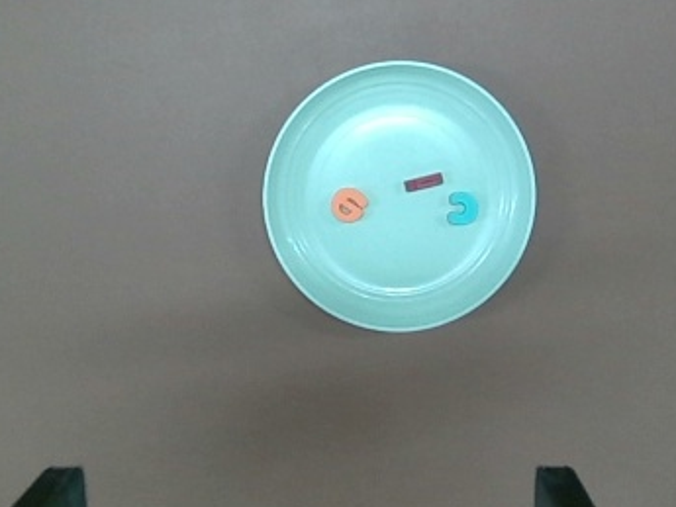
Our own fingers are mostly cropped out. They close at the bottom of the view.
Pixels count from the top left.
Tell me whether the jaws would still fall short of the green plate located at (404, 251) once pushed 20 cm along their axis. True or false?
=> True.
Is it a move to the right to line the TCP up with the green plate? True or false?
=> True.
